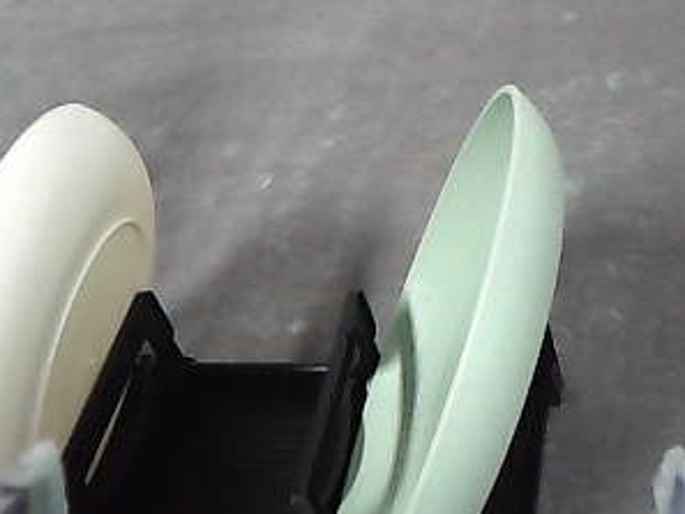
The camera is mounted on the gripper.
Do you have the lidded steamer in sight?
No
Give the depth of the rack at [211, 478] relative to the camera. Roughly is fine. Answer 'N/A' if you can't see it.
0.48 meters
